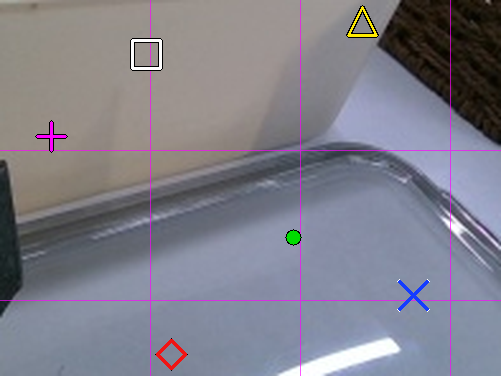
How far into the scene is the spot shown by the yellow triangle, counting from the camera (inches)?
7
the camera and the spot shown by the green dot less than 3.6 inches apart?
no
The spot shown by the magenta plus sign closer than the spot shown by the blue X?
yes
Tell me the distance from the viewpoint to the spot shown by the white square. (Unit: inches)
6
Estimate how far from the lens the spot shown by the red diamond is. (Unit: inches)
6
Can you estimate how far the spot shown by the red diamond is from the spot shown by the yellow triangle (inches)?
5
